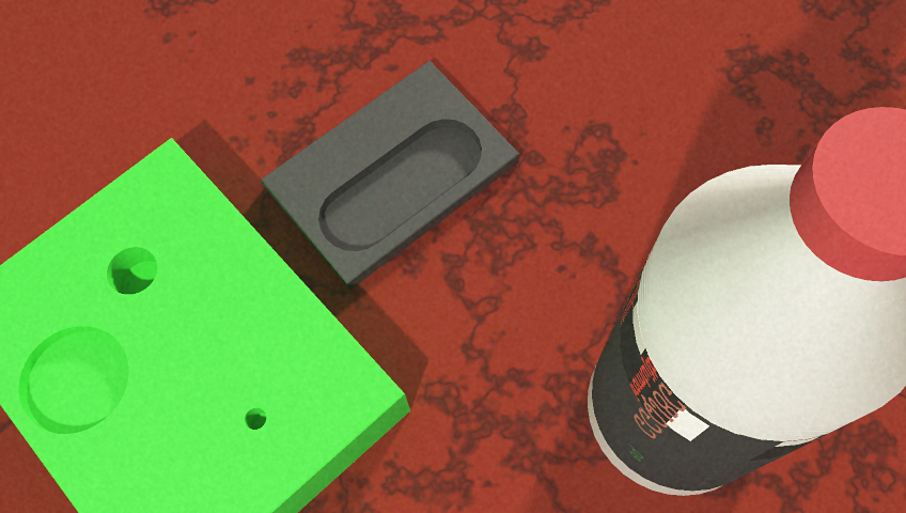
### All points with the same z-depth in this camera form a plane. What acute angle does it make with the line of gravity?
Approximately 68 degrees

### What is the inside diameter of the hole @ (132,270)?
Approximately 2 cm

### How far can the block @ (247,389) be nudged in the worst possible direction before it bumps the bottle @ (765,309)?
Approximately 7 cm

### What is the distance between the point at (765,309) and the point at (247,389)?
Approximately 19 cm

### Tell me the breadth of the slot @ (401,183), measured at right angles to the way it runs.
Approximately 3 cm

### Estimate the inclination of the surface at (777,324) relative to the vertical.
Approximately 28 degrees

